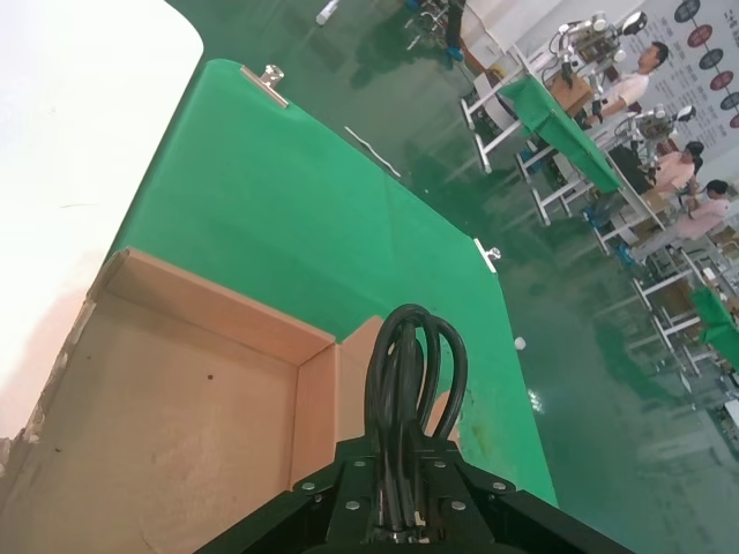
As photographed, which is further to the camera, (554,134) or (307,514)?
(554,134)

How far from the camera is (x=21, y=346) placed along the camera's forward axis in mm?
262

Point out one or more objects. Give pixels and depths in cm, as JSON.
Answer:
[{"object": "bare cardboard floor", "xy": [151, 416], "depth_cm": 29.4}]

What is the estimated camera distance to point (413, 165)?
2872mm

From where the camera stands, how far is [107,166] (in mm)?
372

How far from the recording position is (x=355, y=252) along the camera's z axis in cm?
54.9

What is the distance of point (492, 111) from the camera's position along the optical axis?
4.109m

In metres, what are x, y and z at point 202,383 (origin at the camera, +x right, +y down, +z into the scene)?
(-0.124, 0.077, 0.330)

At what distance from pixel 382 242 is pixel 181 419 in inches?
14.19

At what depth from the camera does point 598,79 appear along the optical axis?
416.0 cm

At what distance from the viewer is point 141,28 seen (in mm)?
496

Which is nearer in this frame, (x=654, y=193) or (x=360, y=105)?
(x=360, y=105)

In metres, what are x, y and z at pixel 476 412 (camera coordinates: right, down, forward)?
(0.126, 0.161, 0.546)

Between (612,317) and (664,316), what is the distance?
3.327ft

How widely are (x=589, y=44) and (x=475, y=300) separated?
14.345 ft

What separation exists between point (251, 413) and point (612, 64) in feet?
16.143

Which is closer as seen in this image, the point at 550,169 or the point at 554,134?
the point at 554,134

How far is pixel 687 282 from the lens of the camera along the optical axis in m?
4.348
